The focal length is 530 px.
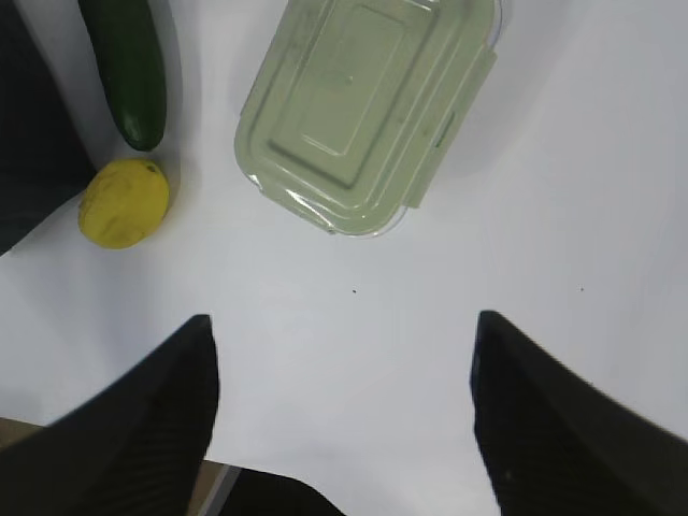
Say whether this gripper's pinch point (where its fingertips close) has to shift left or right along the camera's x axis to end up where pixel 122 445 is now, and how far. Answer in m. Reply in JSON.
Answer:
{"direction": "left", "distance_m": 0.030}

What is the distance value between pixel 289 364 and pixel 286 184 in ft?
0.442

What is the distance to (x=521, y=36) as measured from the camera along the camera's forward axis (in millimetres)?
282

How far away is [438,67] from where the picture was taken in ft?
0.792

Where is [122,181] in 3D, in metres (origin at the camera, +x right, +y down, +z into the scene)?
(-0.140, -0.036, 0.331)

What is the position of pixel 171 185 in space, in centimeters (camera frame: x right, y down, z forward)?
(-12.1, -3.7, 36.7)

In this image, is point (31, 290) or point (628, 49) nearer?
point (628, 49)

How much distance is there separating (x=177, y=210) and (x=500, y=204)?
215 mm

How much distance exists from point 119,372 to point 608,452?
0.392 meters

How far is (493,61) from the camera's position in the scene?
0.250m

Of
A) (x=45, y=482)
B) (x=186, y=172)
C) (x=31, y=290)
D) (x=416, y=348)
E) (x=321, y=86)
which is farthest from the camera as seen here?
(x=31, y=290)

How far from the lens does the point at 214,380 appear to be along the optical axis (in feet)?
0.381

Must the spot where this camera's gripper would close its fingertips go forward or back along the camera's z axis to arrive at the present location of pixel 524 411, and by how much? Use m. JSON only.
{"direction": "back", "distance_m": 0.031}

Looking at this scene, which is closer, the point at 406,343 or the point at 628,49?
the point at 628,49

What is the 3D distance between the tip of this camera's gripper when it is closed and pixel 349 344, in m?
0.213

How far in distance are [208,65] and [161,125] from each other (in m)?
0.050

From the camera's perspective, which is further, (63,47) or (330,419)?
(63,47)

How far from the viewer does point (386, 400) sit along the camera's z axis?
32.5 cm

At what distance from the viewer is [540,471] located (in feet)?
0.277

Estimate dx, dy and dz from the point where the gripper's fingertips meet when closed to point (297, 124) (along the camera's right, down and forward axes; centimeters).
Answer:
(-2.4, -8.3, 14.5)

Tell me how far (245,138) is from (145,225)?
0.370 ft

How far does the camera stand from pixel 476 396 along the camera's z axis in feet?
0.378

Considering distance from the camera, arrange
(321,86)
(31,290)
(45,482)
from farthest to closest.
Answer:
(31,290)
(321,86)
(45,482)

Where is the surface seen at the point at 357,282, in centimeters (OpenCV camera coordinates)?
(0.7, 2.7, 32.5)

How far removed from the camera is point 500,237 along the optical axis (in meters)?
0.294

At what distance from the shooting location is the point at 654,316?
0.271 meters

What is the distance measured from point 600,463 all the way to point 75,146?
395 mm
